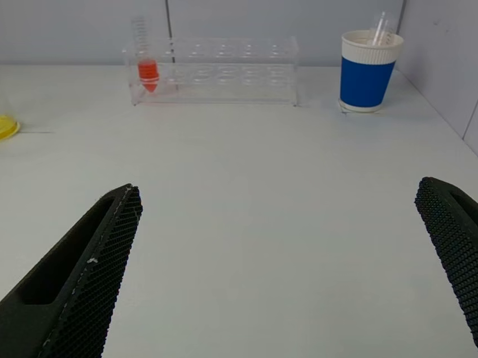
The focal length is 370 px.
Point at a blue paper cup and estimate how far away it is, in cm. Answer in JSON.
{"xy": [369, 60], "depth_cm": 45.4}
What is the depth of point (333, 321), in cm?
24.9
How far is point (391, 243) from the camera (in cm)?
30.8
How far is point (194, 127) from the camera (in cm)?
47.1
